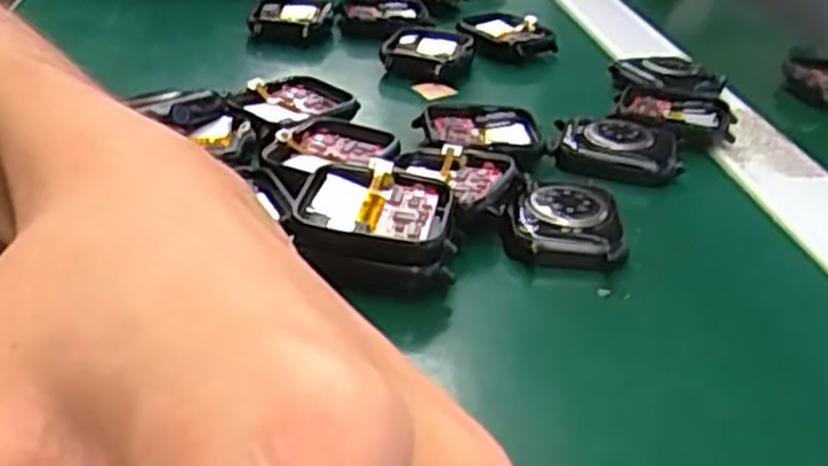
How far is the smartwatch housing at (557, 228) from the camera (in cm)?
26.8
